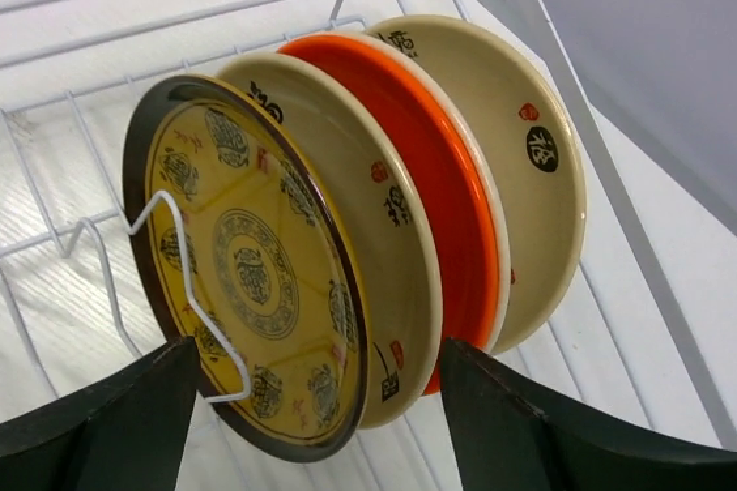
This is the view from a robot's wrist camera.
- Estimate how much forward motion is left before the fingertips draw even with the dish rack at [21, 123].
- 5.5 inches
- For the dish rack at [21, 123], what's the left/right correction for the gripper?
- Left by 5.8 inches
